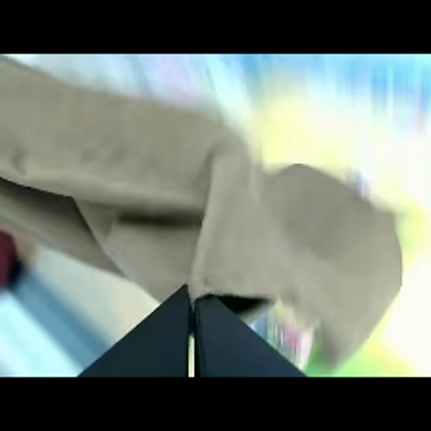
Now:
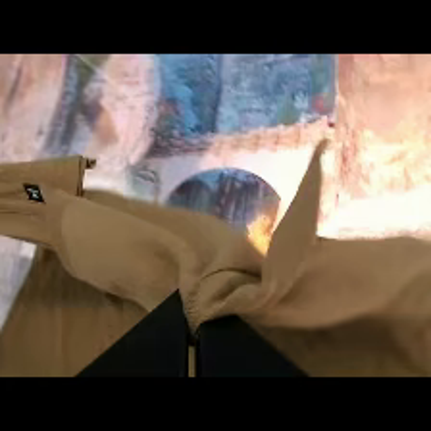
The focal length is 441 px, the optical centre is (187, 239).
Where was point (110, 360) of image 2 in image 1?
on the gripper
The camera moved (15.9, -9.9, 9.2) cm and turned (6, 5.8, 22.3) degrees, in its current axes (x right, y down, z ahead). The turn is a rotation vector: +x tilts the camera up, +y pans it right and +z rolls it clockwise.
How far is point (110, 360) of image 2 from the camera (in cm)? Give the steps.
Same point in image 1: it moves with the camera, so can't triangulate
Depth ≈ 12.9 cm
